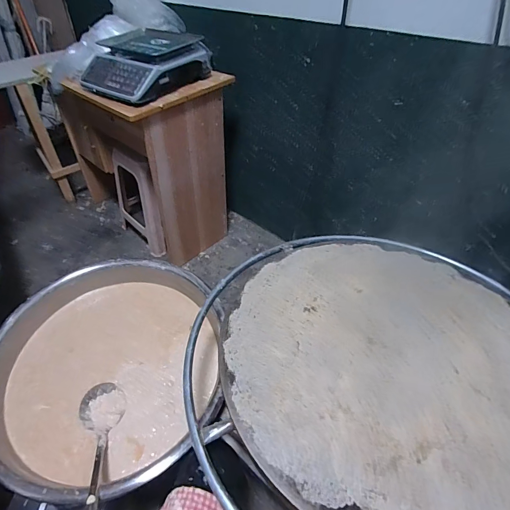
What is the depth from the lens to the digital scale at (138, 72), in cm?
116.4
